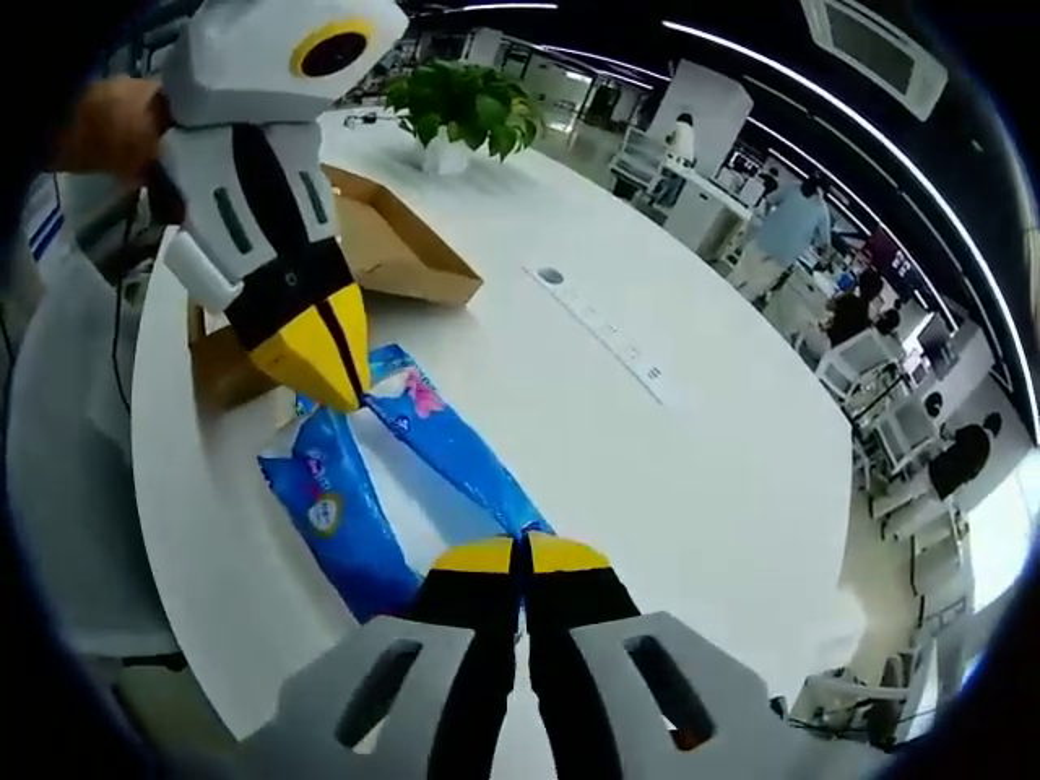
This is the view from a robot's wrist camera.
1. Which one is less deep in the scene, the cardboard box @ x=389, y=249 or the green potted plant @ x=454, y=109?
The cardboard box.
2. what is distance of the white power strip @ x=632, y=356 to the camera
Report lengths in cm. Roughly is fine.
44 cm.
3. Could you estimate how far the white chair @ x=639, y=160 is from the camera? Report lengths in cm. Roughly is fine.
257 cm.
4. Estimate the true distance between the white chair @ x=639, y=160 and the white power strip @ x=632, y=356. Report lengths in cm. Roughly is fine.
311 cm.
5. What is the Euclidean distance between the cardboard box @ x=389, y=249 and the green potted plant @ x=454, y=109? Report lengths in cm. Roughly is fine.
41 cm.
